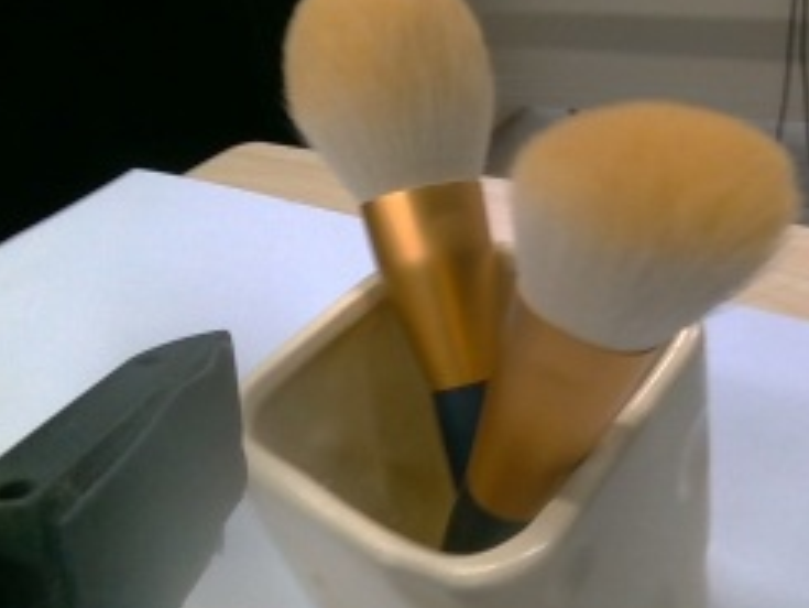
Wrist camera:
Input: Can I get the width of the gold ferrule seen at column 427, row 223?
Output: about 25 mm
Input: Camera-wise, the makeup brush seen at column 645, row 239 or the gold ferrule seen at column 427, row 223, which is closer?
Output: the makeup brush
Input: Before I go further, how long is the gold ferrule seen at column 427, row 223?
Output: about 44 mm
